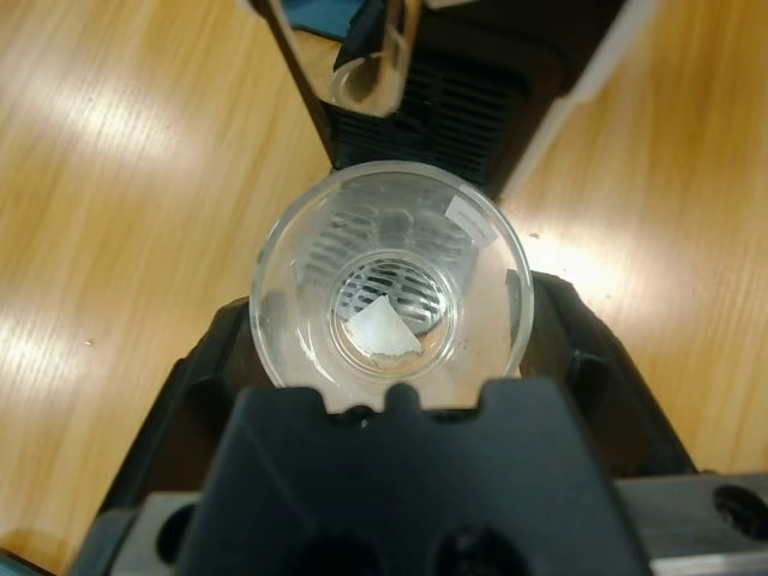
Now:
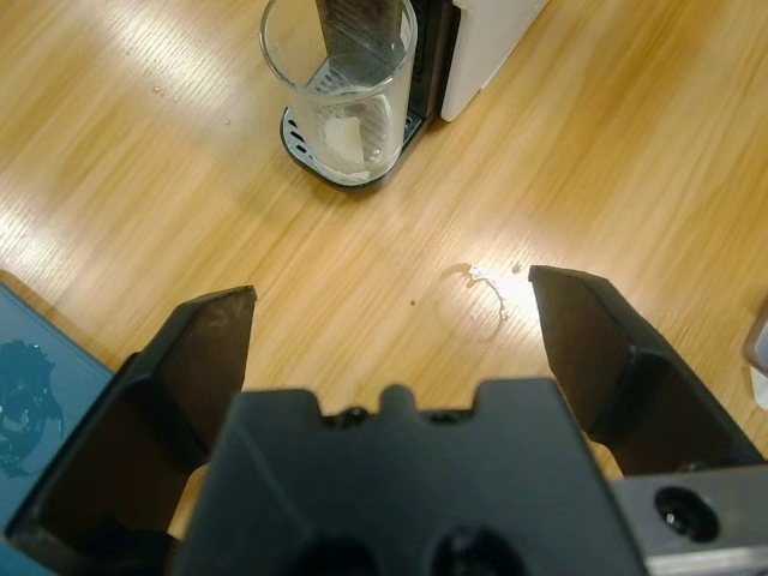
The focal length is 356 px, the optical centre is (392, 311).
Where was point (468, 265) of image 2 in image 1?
hidden
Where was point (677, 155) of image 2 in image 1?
out of view
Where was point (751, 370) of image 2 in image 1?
out of view
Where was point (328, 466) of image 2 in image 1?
on the gripper
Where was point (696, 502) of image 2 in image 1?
on the gripper
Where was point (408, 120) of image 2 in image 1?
hidden
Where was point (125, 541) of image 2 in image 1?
on the gripper
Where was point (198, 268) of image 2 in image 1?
hidden
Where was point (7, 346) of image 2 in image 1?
out of view
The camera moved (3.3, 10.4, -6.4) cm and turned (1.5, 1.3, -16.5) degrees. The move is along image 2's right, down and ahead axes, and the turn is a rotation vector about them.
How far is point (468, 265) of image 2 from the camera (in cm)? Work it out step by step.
Same point in image 1: hidden, so can't triangulate
Estimated depth: about 26.0 cm
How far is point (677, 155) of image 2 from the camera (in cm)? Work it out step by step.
Same point in image 1: out of view, so can't triangulate
Estimated depth: about 27.3 cm
